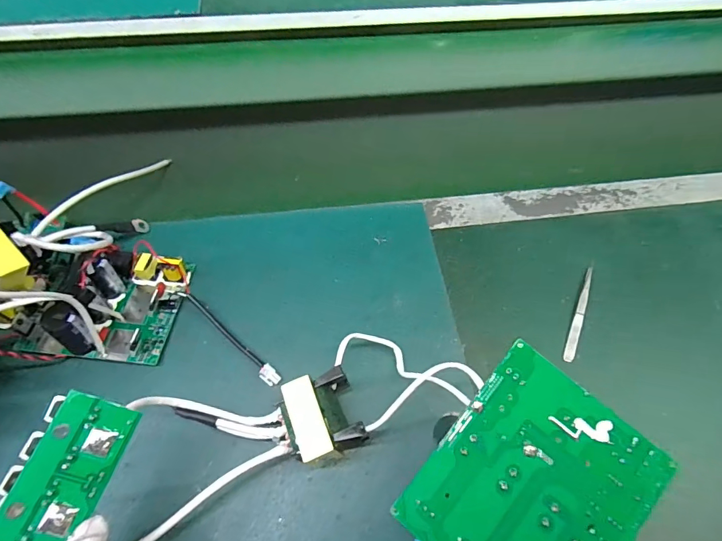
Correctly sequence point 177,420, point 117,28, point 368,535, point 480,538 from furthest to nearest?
point 117,28
point 177,420
point 368,535
point 480,538

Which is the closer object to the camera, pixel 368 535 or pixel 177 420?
pixel 368 535

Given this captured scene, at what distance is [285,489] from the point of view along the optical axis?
36.0 cm

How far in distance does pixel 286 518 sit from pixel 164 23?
2.578 ft

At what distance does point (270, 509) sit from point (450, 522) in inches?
6.60

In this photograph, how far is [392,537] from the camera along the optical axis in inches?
13.56

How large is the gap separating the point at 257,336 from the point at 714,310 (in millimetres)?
506

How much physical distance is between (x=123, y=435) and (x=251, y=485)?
132 millimetres

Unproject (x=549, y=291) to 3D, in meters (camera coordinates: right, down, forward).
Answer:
(0.214, 0.024, 0.477)

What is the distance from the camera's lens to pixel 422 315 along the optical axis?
45.5 cm

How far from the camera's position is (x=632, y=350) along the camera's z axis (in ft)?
1.46

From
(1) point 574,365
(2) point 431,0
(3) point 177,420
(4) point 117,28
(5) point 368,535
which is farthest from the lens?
(2) point 431,0

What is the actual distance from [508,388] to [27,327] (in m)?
0.43

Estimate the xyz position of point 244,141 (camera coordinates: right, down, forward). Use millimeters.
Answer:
(-158, -176, 575)

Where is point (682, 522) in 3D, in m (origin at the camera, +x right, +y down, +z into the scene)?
(0.275, 0.215, 0.360)

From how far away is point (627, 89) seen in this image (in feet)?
2.94

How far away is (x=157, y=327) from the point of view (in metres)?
0.43

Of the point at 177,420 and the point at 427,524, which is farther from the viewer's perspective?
the point at 177,420

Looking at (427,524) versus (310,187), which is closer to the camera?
(427,524)

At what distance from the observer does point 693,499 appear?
369 millimetres

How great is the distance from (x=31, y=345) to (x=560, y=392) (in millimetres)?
471

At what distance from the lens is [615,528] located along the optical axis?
0.836 feet

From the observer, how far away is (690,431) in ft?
1.32
